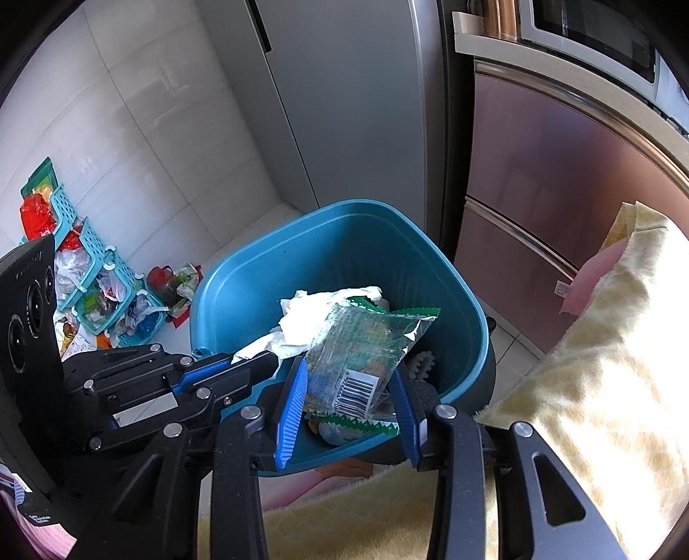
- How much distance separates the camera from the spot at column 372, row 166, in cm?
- about 57.2 centimeters
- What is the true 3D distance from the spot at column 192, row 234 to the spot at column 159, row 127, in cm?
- about 57.2 centimeters
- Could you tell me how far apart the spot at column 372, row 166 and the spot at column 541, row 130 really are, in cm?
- about 39.3 centimeters
